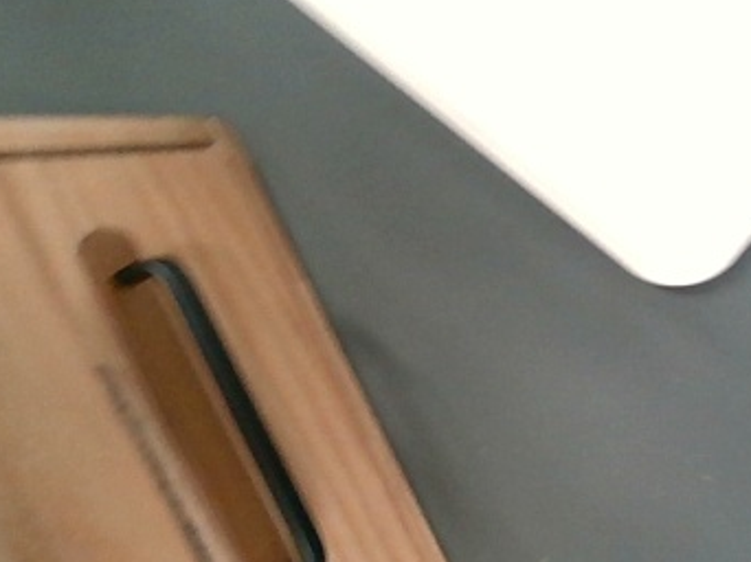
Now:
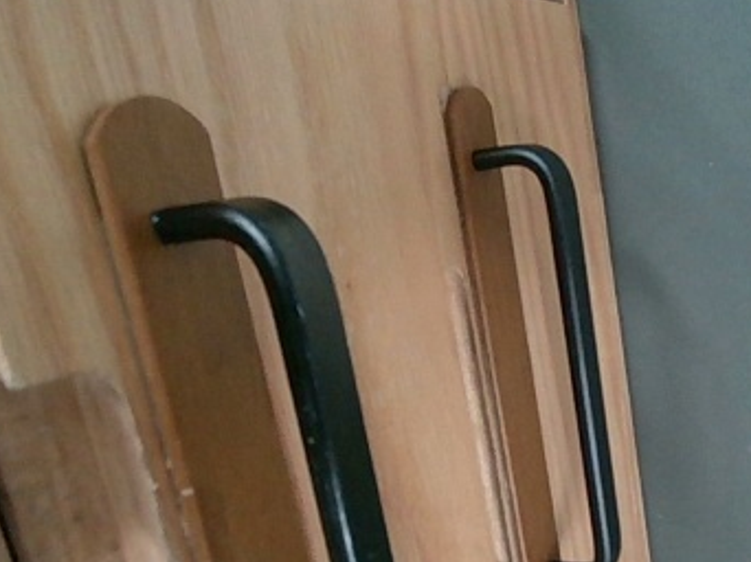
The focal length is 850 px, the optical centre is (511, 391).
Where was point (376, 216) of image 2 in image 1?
[2, 336]
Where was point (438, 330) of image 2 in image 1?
[94, 408]
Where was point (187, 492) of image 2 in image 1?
out of view
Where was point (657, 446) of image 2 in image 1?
[419, 470]
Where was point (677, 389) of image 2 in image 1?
[414, 418]
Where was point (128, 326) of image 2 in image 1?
out of view
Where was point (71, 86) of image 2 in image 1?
out of view
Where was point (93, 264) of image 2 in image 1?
out of view
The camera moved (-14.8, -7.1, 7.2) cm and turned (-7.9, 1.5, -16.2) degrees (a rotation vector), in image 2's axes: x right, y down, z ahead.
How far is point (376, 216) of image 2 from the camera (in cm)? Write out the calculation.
Same point in image 1: (2, 336)
Lens distortion: small
Without the rotation = (2, 336) rotated by (7.9, -1.5, 16.2) degrees = (10, 65)
Disparity in x = 10 − 376 = -366 px
Pixels from centre = 10 − 511 = -501 px
Depth = (focal length × move right − pixels from centre × move ahead) ÷ disparity = (850 × (-14.8) − (-501) × 7.2) ÷ (-366) = (-12580 − (-3607.2)) ÷ (-366) = -8972.8 ÷ (-366) = 24.5 cm
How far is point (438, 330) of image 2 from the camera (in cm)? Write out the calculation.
Same point in image 1: (94, 408)
Lens distortion: small
Without the rotation = (94, 408) rotated by (7.9, -1.5, 16.2) degrees = (88, 167)
Disparity in x = 88 − 438 = -350 px
Pixels from centre = 88 − 511 = -423 px
Depth = (focal length × move right − pixels from centre × move ahead) ÷ disparity = (850 × (-14.8) − (-423) × 7.2) ÷ (-350) = (-12580 − (-3045.6)) ÷ (-350) = -9534.4 ÷ (-350) = 27.2 cm
